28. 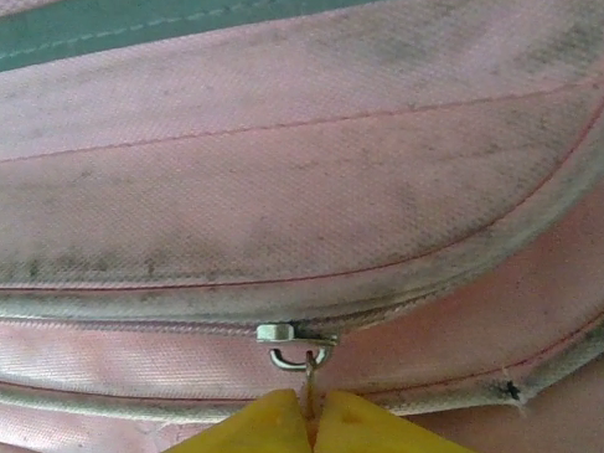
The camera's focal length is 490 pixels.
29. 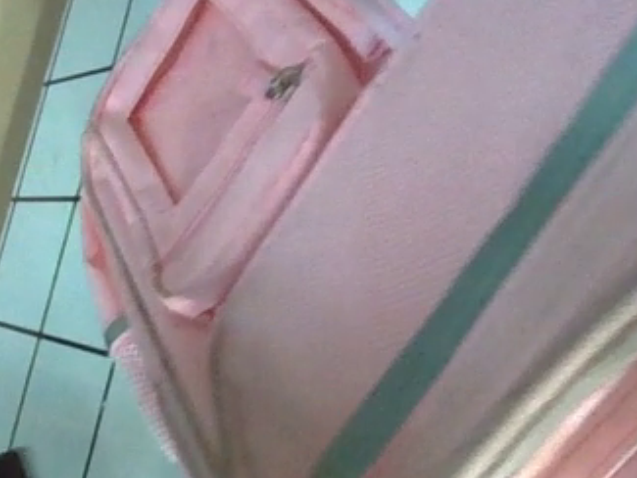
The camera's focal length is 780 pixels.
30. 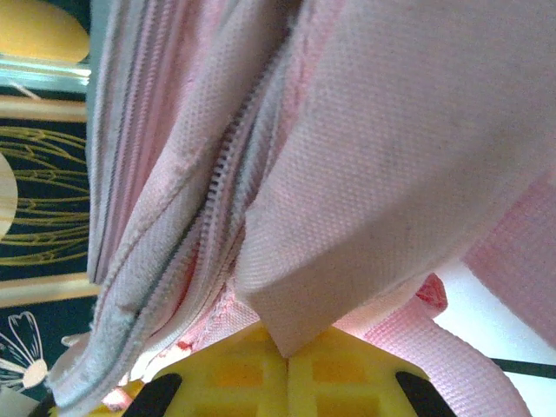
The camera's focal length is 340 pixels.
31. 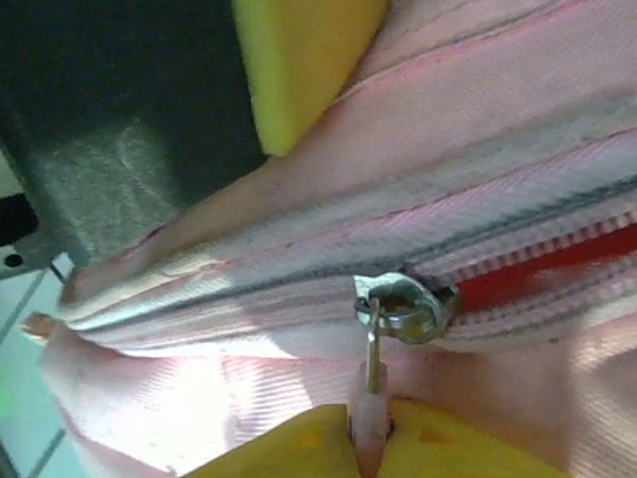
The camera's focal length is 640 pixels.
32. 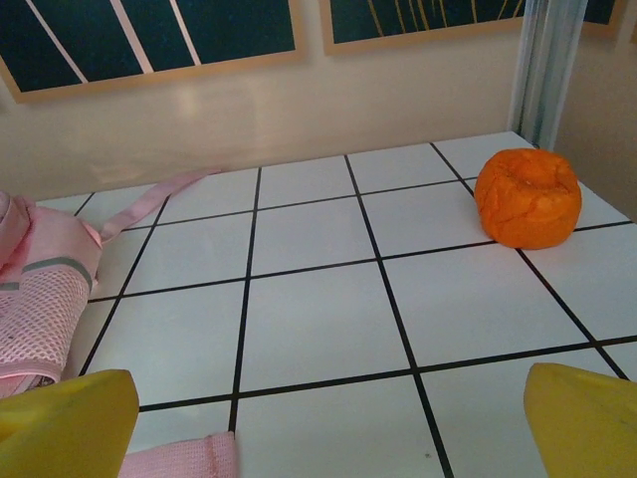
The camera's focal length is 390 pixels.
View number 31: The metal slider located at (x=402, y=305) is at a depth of 0.097m.
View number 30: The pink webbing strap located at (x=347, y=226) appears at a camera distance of 0.069m.
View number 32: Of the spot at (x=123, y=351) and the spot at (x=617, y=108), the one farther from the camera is the spot at (x=617, y=108).
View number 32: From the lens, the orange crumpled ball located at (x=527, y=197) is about 0.258m away.
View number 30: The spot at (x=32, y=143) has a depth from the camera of 0.648m.
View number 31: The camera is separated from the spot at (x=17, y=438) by 0.402m.
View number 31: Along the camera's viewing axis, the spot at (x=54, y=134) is 0.082m out.
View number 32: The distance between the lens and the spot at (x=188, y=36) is 0.412m.
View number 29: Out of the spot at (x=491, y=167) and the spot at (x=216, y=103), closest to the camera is the spot at (x=491, y=167).
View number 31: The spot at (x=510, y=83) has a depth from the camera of 0.081m.
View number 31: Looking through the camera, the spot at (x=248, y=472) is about 0.074m away.
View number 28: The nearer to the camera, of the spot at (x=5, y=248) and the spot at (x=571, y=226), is the spot at (x=571, y=226).
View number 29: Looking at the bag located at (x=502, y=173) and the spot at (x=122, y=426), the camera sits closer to the bag located at (x=502, y=173).
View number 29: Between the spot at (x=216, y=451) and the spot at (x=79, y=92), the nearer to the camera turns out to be the spot at (x=216, y=451).
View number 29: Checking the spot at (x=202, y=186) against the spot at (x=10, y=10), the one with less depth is the spot at (x=202, y=186).
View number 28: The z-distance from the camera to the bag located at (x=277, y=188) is 0.094m.
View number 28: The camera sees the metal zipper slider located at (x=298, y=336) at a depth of 0.091m.
